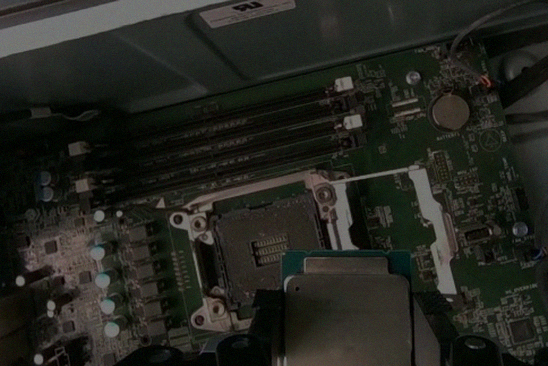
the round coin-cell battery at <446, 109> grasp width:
0.02 metres.
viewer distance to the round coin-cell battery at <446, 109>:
0.25 metres.
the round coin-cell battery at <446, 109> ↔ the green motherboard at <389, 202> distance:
0.06 metres.
